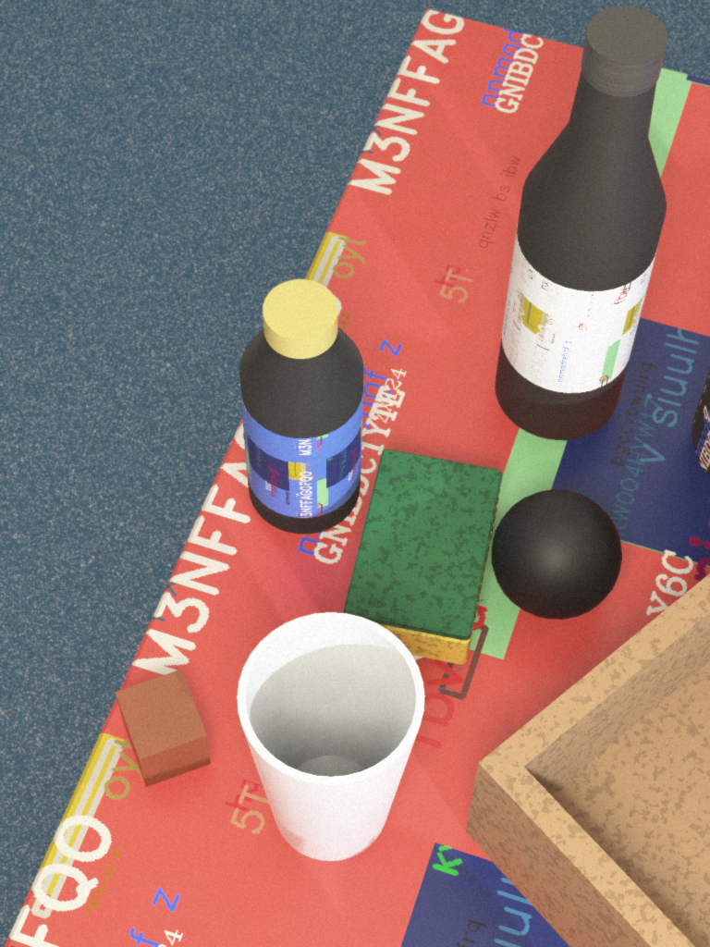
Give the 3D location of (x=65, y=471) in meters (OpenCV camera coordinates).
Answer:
(-0.271, -0.002, 1.626)

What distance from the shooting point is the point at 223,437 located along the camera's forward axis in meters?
1.648

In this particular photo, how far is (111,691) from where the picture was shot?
150.9cm

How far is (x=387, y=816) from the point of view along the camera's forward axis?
2.378ft

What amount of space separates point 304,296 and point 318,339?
0.020 m

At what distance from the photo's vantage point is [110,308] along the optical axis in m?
1.726

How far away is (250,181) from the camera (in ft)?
5.953

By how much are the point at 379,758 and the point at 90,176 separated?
121.7cm

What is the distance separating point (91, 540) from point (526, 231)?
0.934m

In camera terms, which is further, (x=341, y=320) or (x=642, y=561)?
(x=341, y=320)

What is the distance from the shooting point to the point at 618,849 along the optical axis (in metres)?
0.716

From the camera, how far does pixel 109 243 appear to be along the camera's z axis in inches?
69.64

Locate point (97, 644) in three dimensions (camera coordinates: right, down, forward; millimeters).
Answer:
(-227, 150, 1533)

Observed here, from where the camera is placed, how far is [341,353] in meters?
0.711

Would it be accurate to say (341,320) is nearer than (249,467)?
No

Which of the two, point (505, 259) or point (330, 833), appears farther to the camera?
point (505, 259)

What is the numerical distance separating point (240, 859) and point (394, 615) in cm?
12.0

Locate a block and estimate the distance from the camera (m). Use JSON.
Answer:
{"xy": [164, 728], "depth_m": 0.712}
